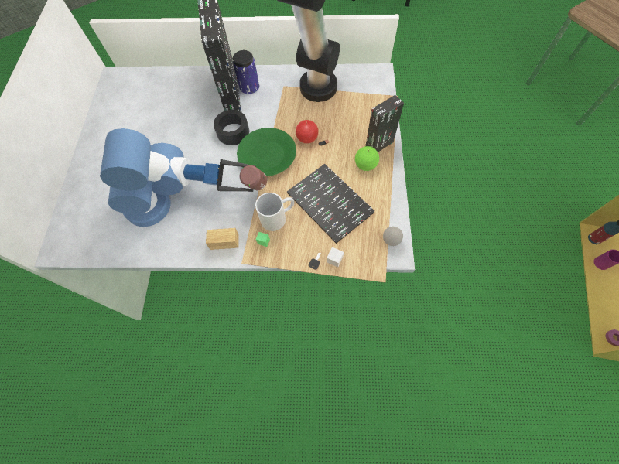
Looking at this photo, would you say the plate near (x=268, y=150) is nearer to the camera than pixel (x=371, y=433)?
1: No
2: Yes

2

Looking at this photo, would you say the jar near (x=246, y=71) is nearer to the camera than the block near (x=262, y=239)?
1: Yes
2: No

2

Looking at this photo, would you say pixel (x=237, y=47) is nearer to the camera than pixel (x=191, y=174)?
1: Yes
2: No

2

